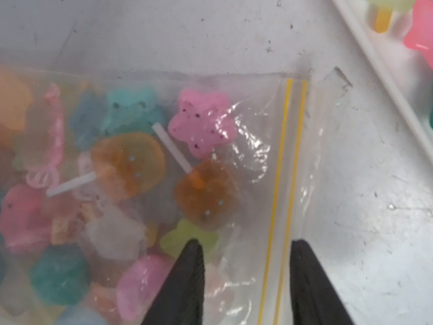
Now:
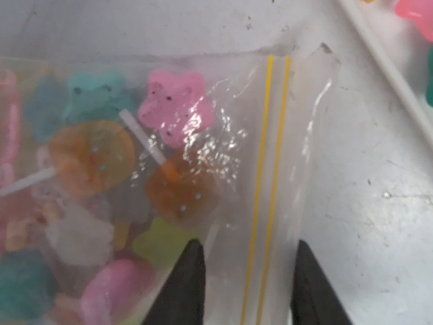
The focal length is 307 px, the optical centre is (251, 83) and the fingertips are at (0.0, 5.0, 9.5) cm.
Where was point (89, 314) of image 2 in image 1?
[122, 303]
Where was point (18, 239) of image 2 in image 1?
[62, 234]
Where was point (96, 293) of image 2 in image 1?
[129, 285]
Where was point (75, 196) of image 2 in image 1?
[112, 198]
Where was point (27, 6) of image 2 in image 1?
[69, 25]
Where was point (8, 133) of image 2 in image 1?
[55, 141]
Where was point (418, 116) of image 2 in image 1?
[421, 138]
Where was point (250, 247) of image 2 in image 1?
[267, 252]
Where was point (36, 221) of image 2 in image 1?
[77, 219]
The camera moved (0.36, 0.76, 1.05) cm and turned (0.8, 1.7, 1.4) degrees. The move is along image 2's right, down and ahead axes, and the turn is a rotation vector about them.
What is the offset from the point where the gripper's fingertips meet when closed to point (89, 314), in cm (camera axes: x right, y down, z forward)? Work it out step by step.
Match in image 1: (122, 303)
Lens distortion: small
Corrected for the turn = (122, 303) rotated by (-0.8, -1.7, -1.4) degrees = (115, 316)
Shift in x = 115 - 89 = 26 px
Pixels from centre = 115 - 251 = -136 px
Depth = (focal length * move right - pixels from centre * move ahead) / shift = (307 * 0.36 - (-136) * 1.05) / 26 = (110.52 - (-142.8)) / 26 = 253.32 / 26 = 9.7 cm
Right of the camera: about -5.2 cm
Down from the camera: about 6.9 cm
Offset = (right, down, depth) - fingertips = (-5.2, 6.9, 9.7) - (0.0, 5.0, 9.5) = (-5.2, 1.9, 0.2) cm
Between the fingers? no
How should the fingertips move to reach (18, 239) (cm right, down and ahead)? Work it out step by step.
Match in image 1: (62, 234)
Lens distortion: small
Corrected for the turn = (62, 234) rotated by (-0.8, -1.7, -1.4) degrees = (52, 247)
Shift in x = 52 - 18 = 34 px
Pixels from centre = 52 - 251 = -199 px
Depth = (focal length * move right - pixels from centre * move ahead) / shift = (307 * 0.36 - (-199) * 1.05) / 34 = (110.52 - (-208.95)) / 34 = 319.47 / 34 = 9.4 cm
Right of the camera: about -7.1 cm
Down from the camera: about 4.5 cm
Offset = (right, down, depth) - fingertips = (-7.1, 4.5, 9.4) - (0.0, 5.0, 9.5) = (-7.1, -0.5, -0.1) cm
Between the fingers? no
